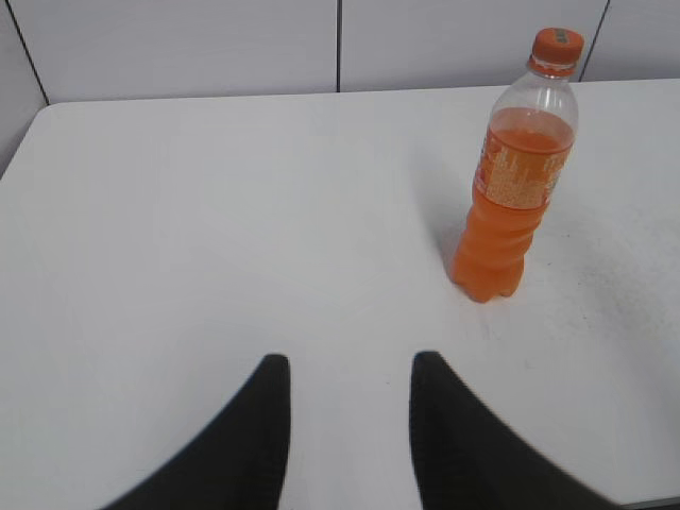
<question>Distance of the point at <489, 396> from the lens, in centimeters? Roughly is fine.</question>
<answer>40 cm</answer>
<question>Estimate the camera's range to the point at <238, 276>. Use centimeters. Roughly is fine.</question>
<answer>48 cm</answer>
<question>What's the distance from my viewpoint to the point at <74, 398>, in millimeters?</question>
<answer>386 mm</answer>
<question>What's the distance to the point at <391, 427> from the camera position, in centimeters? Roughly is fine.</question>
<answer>38 cm</answer>
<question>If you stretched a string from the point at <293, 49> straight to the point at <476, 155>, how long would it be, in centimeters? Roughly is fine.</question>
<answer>28 cm</answer>
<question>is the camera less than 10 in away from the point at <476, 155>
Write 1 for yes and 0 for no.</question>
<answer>0</answer>
